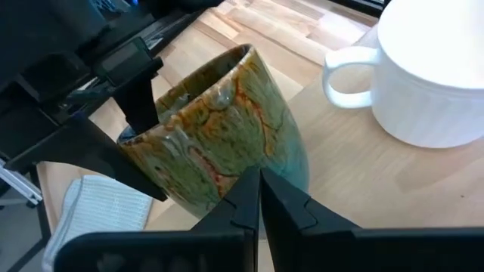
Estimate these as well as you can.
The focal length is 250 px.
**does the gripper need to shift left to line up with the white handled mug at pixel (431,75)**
no

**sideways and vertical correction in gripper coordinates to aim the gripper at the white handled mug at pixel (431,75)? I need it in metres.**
Shift 0.088 m right and 0.041 m up.

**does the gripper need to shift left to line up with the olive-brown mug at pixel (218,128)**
yes

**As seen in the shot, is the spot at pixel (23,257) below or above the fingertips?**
The spot at pixel (23,257) appears below the fingertips in the shot.

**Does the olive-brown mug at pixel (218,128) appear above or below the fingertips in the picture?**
The olive-brown mug at pixel (218,128) appears above the fingertips in the picture.

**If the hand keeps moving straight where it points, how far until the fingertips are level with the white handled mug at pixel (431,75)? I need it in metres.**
Still 0.033 m.

